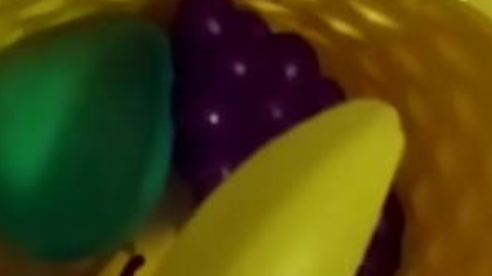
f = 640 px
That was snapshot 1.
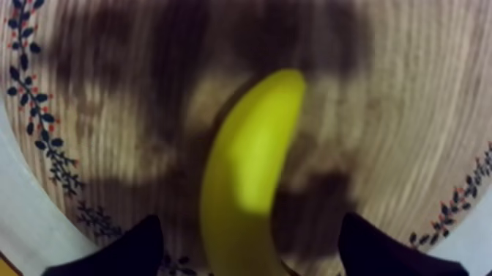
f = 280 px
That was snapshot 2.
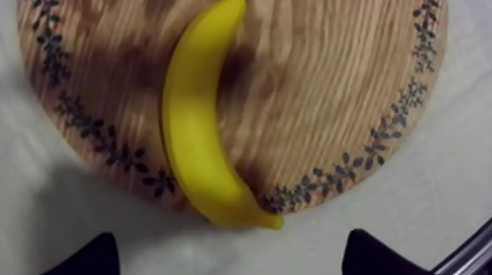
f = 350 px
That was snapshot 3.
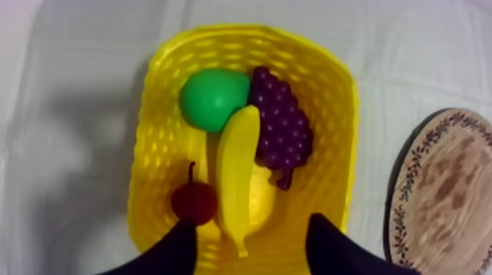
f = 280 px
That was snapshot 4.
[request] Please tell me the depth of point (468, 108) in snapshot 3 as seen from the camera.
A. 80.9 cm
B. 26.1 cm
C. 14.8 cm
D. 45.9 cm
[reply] B
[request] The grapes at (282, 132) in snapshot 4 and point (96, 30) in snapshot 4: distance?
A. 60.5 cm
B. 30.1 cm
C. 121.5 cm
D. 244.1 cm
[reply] B
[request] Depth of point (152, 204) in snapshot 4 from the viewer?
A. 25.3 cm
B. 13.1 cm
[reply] A
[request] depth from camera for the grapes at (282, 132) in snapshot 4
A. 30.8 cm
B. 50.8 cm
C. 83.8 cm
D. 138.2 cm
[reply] A
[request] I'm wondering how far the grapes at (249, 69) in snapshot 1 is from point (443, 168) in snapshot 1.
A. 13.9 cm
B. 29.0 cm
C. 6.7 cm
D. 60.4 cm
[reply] C
